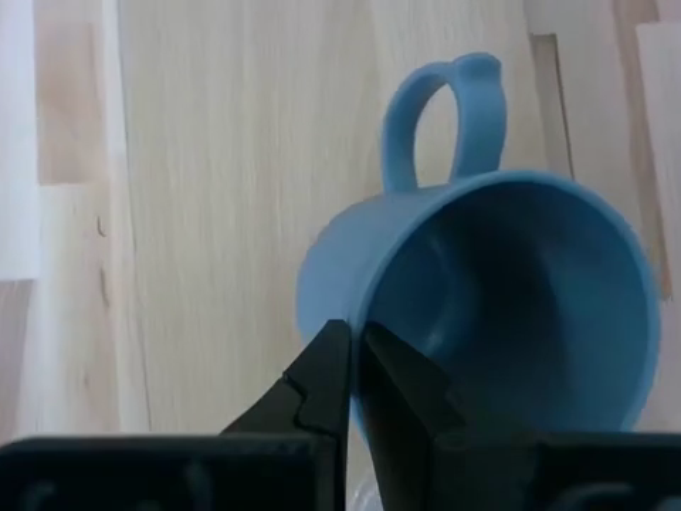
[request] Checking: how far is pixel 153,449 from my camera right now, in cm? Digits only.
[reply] 3.3
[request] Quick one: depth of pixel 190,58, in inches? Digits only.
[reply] 8.6
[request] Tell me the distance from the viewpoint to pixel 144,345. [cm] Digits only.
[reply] 21.0
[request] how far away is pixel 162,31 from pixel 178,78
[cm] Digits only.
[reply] 2.6
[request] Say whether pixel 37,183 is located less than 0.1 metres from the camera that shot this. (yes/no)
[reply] no
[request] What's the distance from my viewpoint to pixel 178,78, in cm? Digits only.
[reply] 21.9
